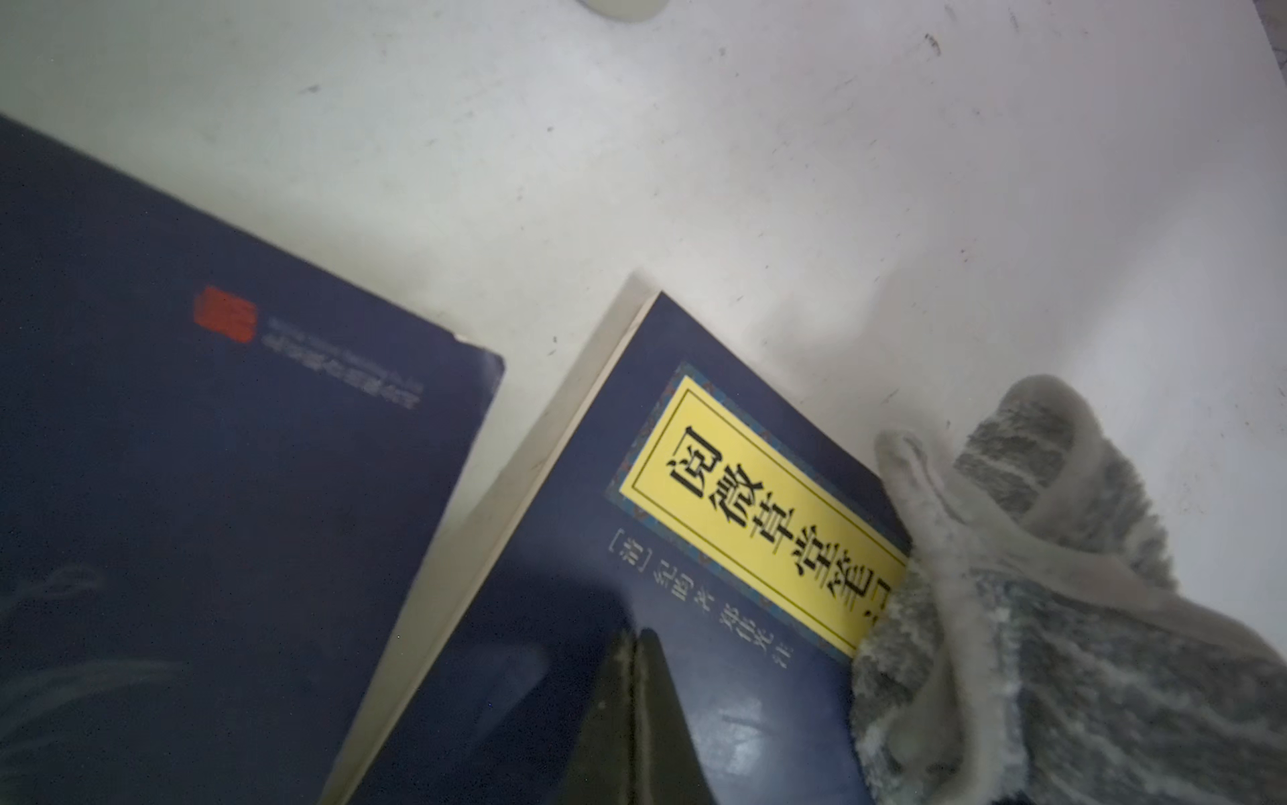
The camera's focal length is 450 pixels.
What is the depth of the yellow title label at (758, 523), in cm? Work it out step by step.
Real span ≈ 3.1 cm
Opposite edges: (726, 570), (797, 467)
Apparent span = √((797 − 726)² + (570 − 467)²) = 125 px
Distance = focal length × real span / apparent span = 450 × 3.1 / 125 = 11.2 cm
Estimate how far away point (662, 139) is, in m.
0.110
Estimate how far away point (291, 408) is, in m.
0.077
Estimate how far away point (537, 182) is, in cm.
9.7
